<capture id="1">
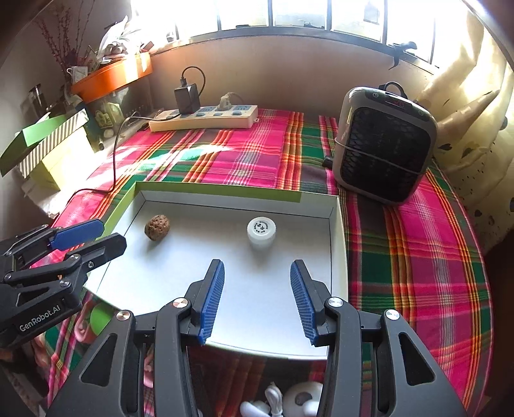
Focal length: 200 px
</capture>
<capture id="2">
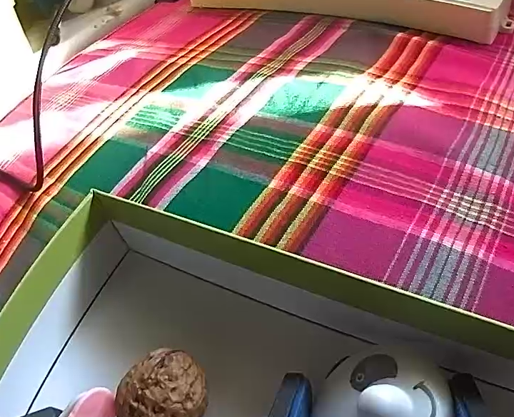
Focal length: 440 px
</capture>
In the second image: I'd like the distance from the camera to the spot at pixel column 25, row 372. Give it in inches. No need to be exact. 5in
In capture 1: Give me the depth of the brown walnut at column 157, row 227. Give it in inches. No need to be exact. 7in
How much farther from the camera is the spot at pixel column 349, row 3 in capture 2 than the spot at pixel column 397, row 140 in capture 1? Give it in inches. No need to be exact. 5in
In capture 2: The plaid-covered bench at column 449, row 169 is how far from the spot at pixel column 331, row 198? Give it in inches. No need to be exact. 2in
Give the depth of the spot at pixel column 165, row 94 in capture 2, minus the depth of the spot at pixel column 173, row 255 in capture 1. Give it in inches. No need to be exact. 3in
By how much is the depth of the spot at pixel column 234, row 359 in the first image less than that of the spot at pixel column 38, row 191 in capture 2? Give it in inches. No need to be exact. 4in
